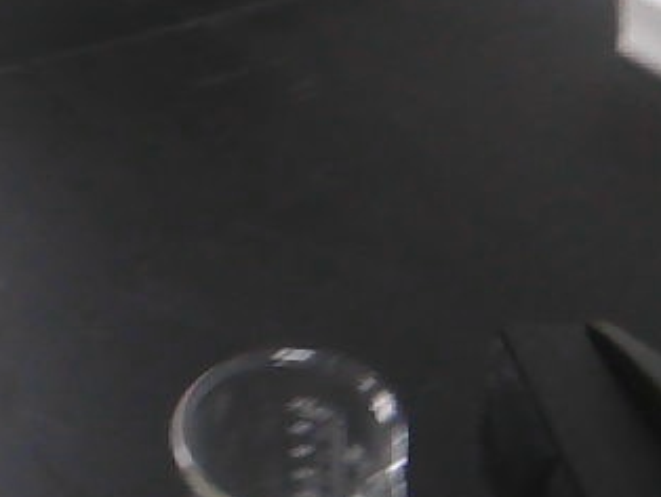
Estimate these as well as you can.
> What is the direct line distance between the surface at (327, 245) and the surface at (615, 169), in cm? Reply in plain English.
Best guess: 14.8 centimeters.
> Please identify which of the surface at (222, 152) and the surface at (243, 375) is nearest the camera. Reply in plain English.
The surface at (243, 375) sits closer.
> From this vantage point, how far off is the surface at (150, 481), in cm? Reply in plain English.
It's about 36.6 centimeters away.
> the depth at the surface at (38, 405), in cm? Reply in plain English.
38.9 centimeters or so.
